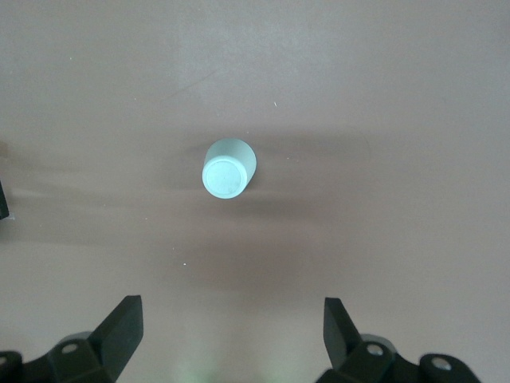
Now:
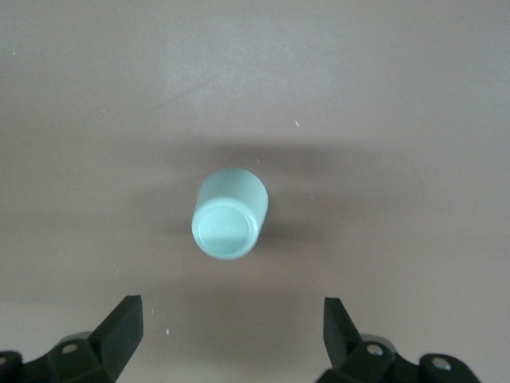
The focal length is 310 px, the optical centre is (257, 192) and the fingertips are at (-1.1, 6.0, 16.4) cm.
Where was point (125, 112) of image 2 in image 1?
[150, 99]
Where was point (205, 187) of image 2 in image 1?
[210, 150]
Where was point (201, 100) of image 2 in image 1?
[205, 88]
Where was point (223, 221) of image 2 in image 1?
[223, 171]
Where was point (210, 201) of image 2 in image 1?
[214, 158]
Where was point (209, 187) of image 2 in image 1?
[213, 150]
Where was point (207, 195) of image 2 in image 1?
[212, 155]
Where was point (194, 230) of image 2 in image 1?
[203, 178]
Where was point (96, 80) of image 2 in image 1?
[129, 75]
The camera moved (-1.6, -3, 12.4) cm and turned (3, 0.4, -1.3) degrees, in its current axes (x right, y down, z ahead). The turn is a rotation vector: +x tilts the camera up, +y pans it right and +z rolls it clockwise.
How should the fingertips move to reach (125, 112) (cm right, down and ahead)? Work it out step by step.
In image 1: (150, 99)
Lens distortion: small
With the camera's turn undone = (150, 99) rotated by (-3, -0.4, 1.3) degrees = (151, 114)
Disparity in x = 151 - 125 = 26 px
Pixels from centre = 151 - 257 = -106 px
Depth = (focal length * move right - pixels from centre * move ahead) / disparity = (310 * (-1.6) - (-106) * 12.4) / 26 = (-496 - (-1314.4)) / 26 = 818.4 / 26 = 31.5 cm
Right of the camera = (x - centre x) * depth / focal length = (125 - 257) * 31.5 / 310 = -13.4 cm
Down from the camera = (y - centre y) * depth / focal length = (112 - 192) * 31.5 / 310 = -8.1 cm
Offset = (right, down, depth) - fingertips = (-13.4, -8.1, 31.5) - (-1.1, 6.0, 16.4) = (-12.3, -14.1, 15.1) cm
Would closing now pinch that exact spot? no
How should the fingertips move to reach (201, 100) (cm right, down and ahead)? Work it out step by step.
In image 1: (205, 88)
Lens distortion: small
With the camera's turn undone = (205, 88) rotated by (-3, -0.4, 1.3) degrees = (206, 105)
Disparity in x = 206 - 201 = 5 px, too small to triangulate
Estimated depth: about 30.9 cm
Right of the camera = (x - centre x) * depth / focal length = (201 - 257) * 30.9 / 310 = -5.6 cm
Down from the camera = (y - centre y) * depth / focal length = (100 - 192) * 30.9 / 310 = -9.2 cm
Offset = (right, down, depth) - fingertips = (-5.6, -9.2, 30.9) - (-1.1, 6.0, 16.4) = (-4.5, -15.2, 14.5) cm
Would closing now pinch that exact spot? no
